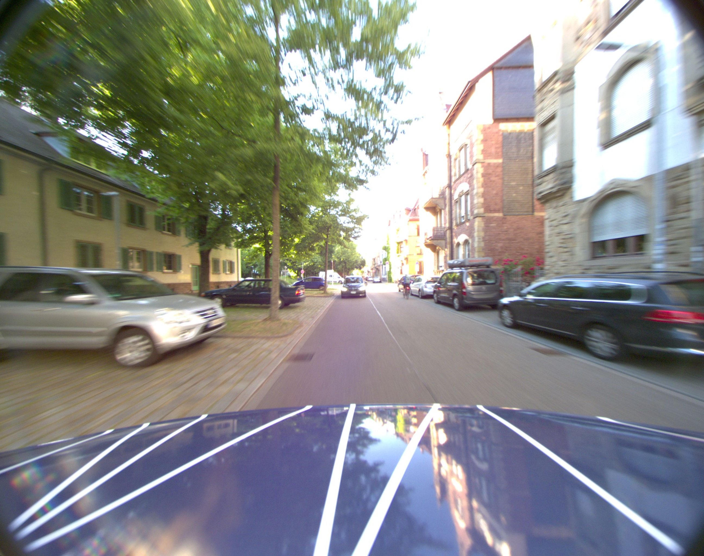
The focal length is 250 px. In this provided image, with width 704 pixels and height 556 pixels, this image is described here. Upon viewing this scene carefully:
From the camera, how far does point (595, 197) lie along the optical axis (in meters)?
8.26

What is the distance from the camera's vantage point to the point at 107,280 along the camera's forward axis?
4.63 m

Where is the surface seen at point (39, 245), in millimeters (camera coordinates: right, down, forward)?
(-13386, -1525, 10551)

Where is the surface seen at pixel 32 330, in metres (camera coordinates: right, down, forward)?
(-4.98, 0.77, 3.84)

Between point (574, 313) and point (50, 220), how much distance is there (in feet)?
62.5

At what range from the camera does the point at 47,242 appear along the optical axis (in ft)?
35.6

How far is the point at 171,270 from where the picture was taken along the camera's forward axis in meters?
18.4

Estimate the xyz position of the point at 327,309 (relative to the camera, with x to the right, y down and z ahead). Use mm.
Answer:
(-1325, 1457, 12516)

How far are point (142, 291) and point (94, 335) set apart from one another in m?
1.25

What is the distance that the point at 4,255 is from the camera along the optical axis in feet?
30.9

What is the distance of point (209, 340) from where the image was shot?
4.69 metres

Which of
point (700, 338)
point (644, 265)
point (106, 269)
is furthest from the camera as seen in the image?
point (106, 269)

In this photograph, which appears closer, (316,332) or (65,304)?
(65,304)

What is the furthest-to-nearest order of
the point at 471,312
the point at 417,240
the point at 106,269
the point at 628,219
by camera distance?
the point at 417,240
the point at 106,269
the point at 471,312
the point at 628,219

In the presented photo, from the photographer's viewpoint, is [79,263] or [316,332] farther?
[79,263]

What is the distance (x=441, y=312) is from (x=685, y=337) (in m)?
7.97

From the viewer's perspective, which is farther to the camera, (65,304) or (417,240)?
(417,240)

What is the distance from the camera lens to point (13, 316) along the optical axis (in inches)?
152

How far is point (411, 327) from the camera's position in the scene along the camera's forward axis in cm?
802

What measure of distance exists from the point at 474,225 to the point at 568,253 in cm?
779

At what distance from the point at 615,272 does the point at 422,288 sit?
910cm

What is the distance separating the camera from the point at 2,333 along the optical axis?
3848 millimetres

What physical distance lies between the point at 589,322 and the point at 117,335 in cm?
806
